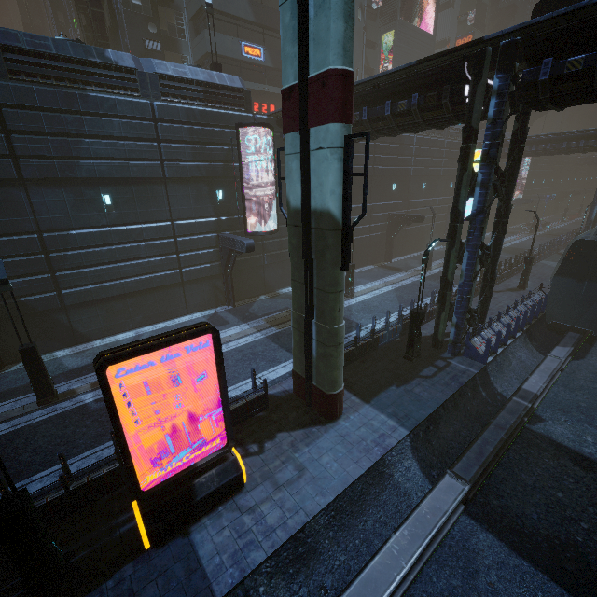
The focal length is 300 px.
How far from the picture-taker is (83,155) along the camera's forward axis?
14.0 metres

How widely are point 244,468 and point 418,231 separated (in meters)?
32.2

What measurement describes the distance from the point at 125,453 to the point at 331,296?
6195 millimetres

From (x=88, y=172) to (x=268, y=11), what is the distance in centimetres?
2427

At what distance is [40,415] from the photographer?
437 inches

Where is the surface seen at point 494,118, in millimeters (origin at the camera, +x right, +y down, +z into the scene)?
(7000, -6401, 10641)

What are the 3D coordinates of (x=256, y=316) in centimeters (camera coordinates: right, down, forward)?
(-264, 116, 1897)

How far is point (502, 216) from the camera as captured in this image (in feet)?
43.8

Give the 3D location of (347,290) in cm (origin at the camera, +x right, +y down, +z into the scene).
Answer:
(352, -57, 2148)

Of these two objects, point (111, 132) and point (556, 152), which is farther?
point (556, 152)

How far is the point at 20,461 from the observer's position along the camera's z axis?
9.23 metres

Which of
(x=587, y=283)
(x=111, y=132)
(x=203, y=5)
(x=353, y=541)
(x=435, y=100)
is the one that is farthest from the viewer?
(x=203, y=5)

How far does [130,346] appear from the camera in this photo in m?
5.87

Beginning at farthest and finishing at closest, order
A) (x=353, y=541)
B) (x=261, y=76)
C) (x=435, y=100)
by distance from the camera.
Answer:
(x=261, y=76) → (x=435, y=100) → (x=353, y=541)

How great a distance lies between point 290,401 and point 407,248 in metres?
27.3

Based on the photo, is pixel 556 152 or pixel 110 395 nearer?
pixel 110 395

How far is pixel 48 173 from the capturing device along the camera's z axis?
1345 centimetres

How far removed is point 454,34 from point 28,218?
7960cm

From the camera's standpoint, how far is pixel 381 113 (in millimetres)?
13977

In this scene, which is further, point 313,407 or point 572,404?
point 572,404

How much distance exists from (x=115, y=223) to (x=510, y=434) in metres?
19.8

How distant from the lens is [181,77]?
16.1m

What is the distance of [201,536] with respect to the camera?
711cm
